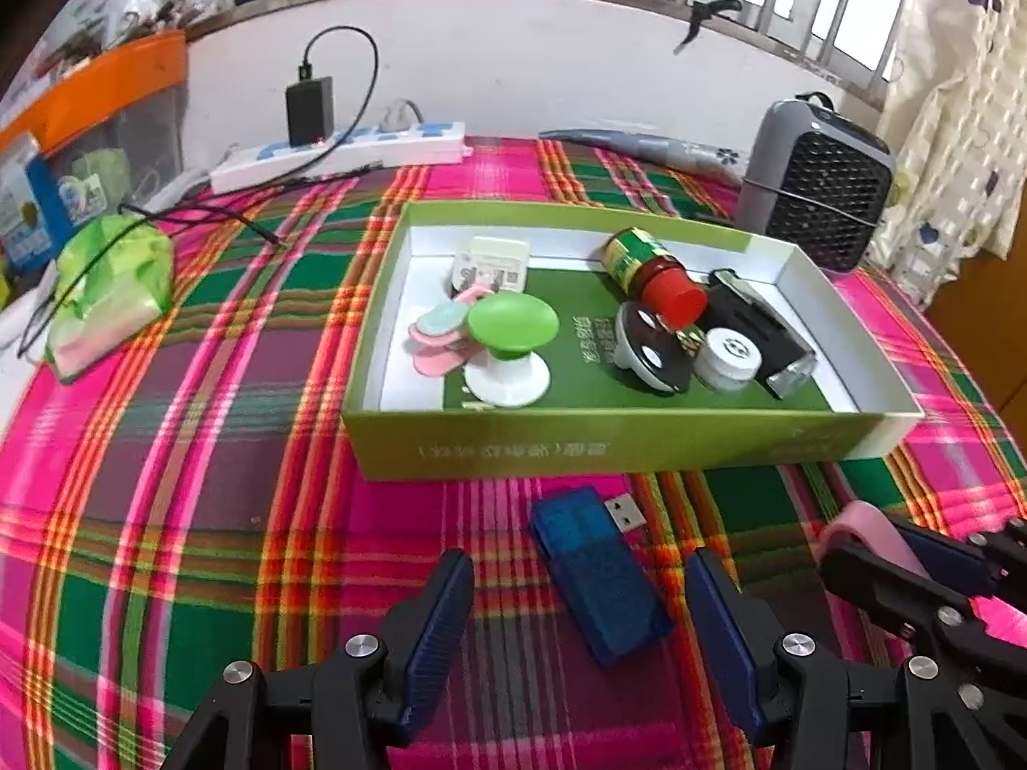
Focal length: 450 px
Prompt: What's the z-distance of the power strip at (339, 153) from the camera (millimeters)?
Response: 291 millimeters.

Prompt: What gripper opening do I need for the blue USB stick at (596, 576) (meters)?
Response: 0.024 meters.

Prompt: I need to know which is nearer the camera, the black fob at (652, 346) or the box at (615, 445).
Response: The box.

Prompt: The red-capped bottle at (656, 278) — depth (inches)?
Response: 7.8 inches.

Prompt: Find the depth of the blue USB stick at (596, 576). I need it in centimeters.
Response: 12.1 centimeters.

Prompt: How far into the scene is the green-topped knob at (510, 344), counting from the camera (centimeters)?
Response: 14.6 centimeters.

